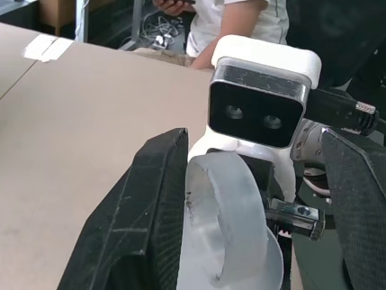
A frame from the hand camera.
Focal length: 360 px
Of the spot at pixel (61, 189) and the spot at pixel (47, 81), nearest the camera position is the spot at pixel (61, 189).
Ranking the spot at pixel (16, 127) and the spot at pixel (246, 65) by depth, the farther comes out as the spot at pixel (16, 127).
The vector from the spot at pixel (61, 189) to the spot at pixel (374, 185) has a length of 36 cm.
The spot at pixel (1, 266) appears at a camera distance of 31 cm.
As the crow flies, the spot at pixel (1, 266) to the spot at pixel (6, 244) is 2 cm.
From the lens, the spot at pixel (6, 244) is about 32 cm away.
The camera sees the spot at pixel (374, 185) at a depth of 7 cm.
The straight-line distance between the spot at pixel (16, 127) and the spot at pixel (246, 65) is 37 cm.
